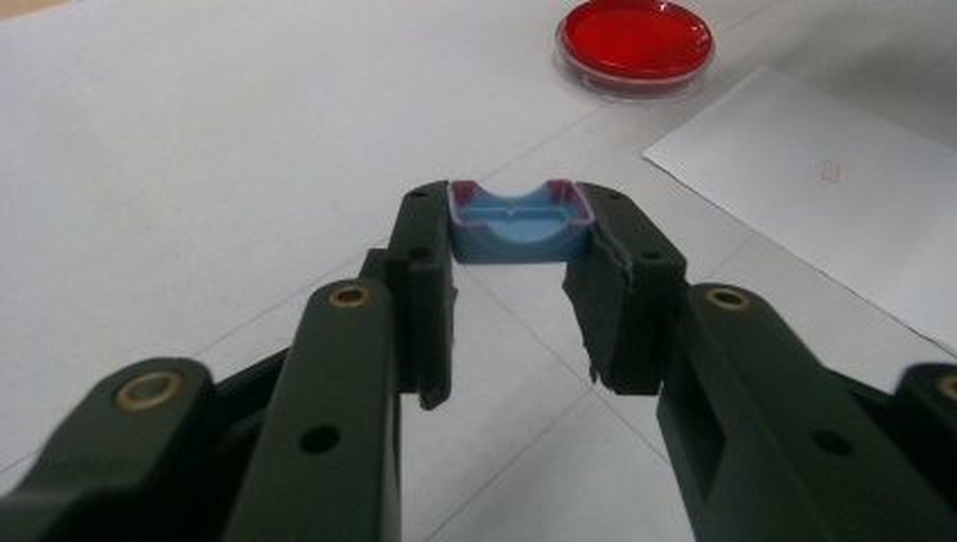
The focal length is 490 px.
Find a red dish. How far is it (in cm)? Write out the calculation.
Pixel: (637, 41)
Edge pixels: (560, 46), (712, 46)
Span in the image = 712 - 560 = 152 px
True span: about 7.5 cm
Distance = focal length * true span / span in the image = 490 * 7.5 / 152 = 24.2 cm
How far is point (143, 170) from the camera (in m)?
0.209
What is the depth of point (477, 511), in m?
0.128
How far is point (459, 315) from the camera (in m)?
0.165
